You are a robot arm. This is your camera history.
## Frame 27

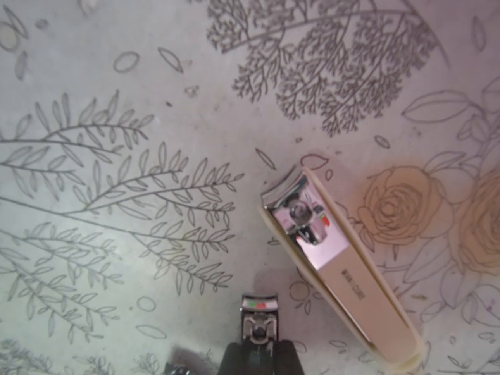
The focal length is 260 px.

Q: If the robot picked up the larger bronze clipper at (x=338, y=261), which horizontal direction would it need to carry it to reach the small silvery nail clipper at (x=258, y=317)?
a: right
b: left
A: b
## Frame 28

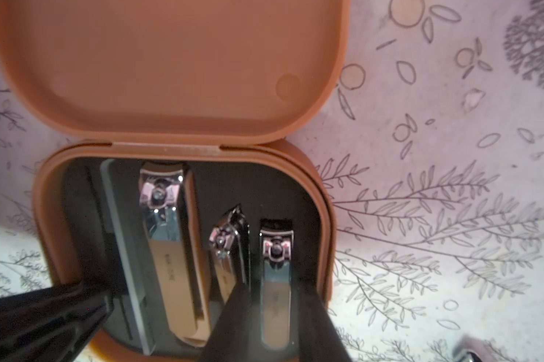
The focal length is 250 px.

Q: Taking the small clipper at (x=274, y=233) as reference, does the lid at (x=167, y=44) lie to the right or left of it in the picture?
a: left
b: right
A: a
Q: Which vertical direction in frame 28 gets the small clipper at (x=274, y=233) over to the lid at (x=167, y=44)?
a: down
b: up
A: b
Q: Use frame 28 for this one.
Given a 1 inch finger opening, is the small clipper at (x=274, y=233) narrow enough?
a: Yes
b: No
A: a
